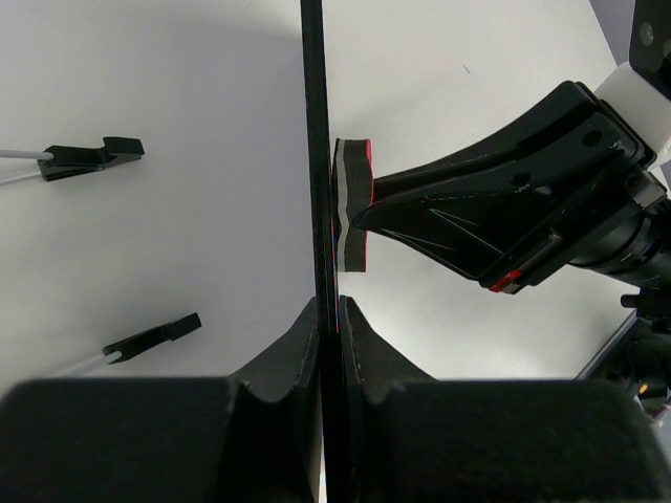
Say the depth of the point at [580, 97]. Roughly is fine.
Relative to the camera, the point at [580, 97] sits at a depth of 20 cm.
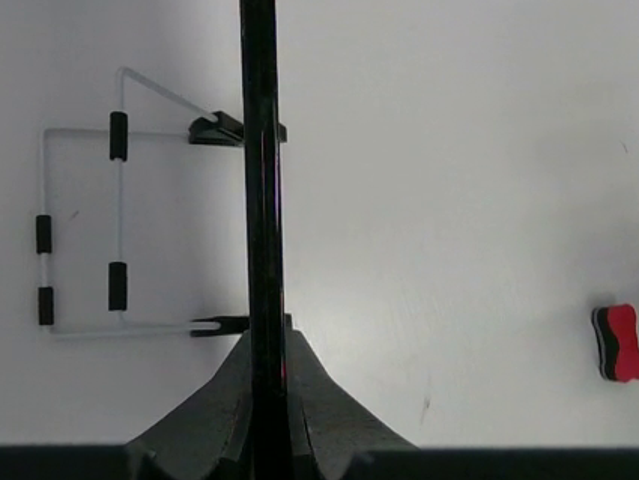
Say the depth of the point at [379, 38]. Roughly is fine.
Relative to the camera, the point at [379, 38] sits at a depth of 54 cm.
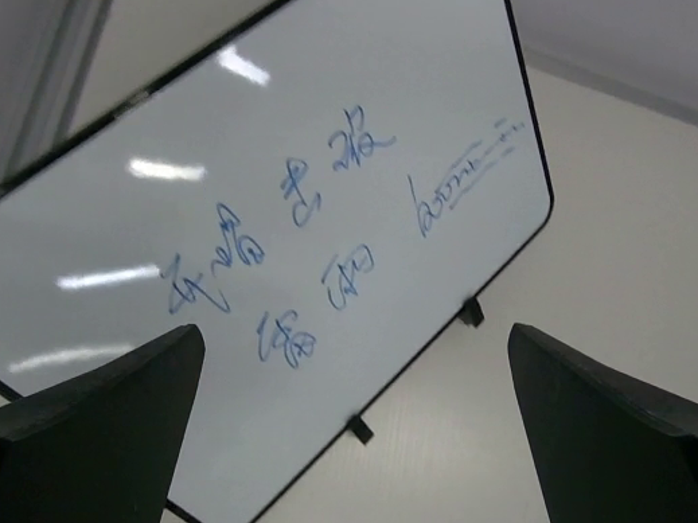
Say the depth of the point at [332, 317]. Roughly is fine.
Relative to the camera, the point at [332, 317] sits at a depth of 40 cm.
